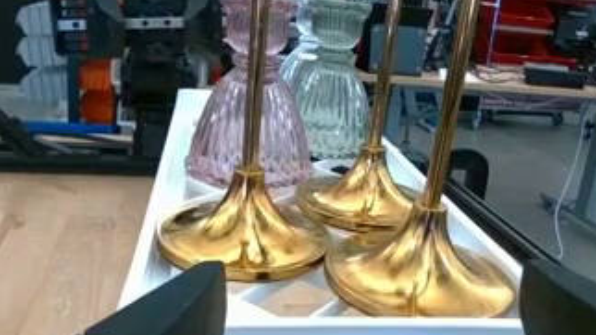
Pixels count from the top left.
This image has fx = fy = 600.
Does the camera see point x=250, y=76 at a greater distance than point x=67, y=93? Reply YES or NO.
NO

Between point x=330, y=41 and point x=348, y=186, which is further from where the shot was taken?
Point x=330, y=41

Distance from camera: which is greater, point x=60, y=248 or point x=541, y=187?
Point x=541, y=187

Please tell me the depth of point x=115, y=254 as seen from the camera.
20.8 inches

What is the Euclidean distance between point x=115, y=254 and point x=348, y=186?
12.6 inches

